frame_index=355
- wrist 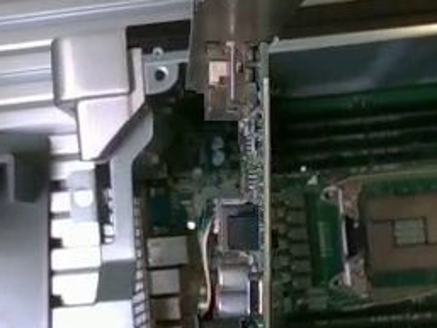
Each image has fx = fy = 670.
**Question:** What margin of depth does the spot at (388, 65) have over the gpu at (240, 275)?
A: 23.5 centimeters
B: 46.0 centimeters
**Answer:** A

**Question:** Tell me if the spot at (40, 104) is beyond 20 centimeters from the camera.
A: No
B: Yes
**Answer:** B

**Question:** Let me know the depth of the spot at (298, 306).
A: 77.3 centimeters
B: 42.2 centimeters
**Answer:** B

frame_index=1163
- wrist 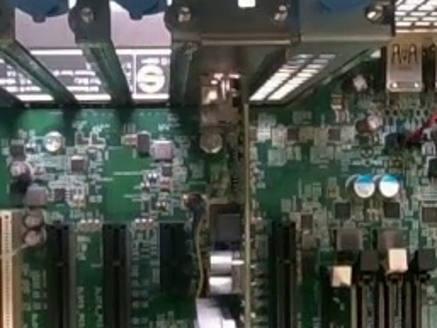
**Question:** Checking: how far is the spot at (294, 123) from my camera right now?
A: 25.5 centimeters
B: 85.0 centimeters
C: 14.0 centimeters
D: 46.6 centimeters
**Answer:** A

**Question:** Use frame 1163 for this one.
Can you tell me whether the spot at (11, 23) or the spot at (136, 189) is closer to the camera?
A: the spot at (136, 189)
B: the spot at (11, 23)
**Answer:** B

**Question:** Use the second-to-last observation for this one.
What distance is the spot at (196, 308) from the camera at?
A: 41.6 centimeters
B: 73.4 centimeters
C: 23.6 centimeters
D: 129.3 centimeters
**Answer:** A

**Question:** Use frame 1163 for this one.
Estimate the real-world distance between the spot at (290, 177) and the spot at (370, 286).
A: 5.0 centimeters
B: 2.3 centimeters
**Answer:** A

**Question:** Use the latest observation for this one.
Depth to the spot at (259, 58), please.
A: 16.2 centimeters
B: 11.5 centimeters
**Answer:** A

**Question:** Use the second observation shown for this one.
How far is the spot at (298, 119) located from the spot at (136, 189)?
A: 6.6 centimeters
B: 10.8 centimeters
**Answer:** A

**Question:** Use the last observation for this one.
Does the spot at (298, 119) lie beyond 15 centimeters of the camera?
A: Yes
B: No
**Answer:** A

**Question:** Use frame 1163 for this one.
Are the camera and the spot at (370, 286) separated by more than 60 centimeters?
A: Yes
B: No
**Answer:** B

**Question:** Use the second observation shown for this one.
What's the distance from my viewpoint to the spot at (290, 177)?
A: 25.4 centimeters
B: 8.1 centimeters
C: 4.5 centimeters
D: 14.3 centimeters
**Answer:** A

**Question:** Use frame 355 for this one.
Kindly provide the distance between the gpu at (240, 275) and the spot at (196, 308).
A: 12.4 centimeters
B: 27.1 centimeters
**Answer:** B

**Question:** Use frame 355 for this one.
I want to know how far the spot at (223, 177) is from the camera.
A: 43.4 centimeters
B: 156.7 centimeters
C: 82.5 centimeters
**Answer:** A

